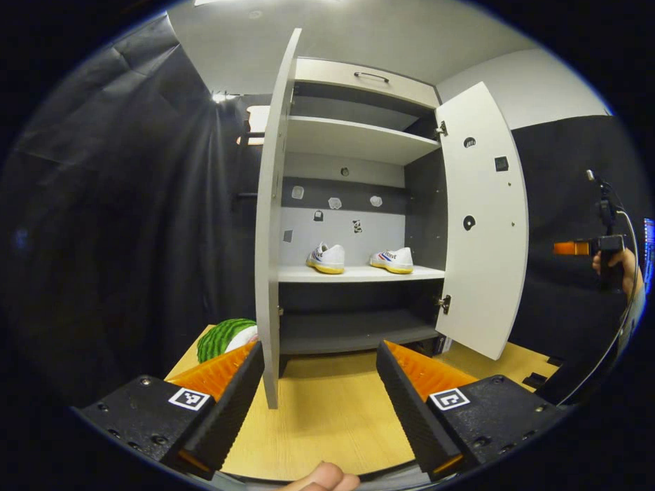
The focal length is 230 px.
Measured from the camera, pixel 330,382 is 51.3 cm away.
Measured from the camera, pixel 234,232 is 100.1 cm away.
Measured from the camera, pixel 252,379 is 10.9 cm away.
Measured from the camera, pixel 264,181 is 22.7 cm away.
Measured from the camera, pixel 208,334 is 57.6 cm away.
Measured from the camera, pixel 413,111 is 60.1 cm away.
